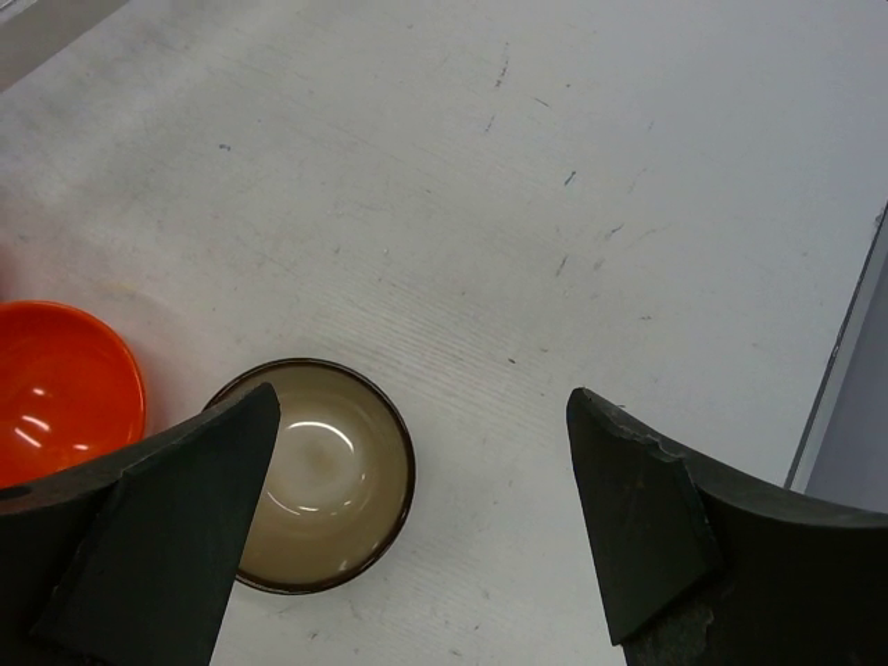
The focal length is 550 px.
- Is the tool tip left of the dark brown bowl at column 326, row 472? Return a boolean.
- False
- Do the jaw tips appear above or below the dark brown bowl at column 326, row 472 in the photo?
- Above
